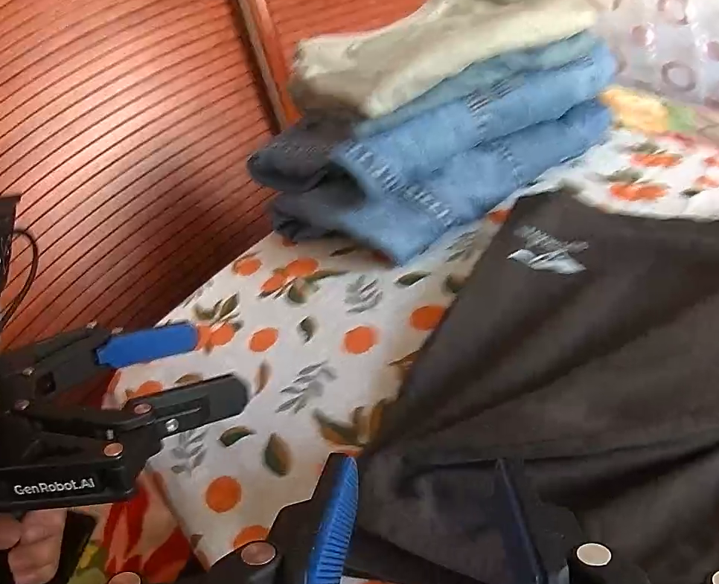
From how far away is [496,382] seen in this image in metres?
0.189

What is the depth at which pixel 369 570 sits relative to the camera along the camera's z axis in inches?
5.80

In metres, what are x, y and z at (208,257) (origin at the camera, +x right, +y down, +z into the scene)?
(-0.282, -0.070, 0.839)

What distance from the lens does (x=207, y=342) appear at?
0.967 ft

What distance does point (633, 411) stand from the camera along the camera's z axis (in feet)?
0.488

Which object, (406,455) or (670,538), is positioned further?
(406,455)

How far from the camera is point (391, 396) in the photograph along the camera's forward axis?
21.4 centimetres

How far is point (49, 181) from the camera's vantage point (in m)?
0.593

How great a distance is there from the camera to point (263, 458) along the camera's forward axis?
208 millimetres

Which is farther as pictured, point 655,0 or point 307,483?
point 655,0

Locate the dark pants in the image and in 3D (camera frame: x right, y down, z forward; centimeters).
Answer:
(638, 365), at (11.5, 2.8, 16.6)

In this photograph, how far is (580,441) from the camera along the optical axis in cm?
14.7

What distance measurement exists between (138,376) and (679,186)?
0.420 metres

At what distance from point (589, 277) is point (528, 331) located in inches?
2.05

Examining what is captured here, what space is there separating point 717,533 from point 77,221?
0.817m

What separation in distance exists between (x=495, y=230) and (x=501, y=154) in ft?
0.210

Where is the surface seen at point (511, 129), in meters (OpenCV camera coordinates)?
(0.109, -0.124, 0.319)

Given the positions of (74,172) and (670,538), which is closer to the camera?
(670,538)
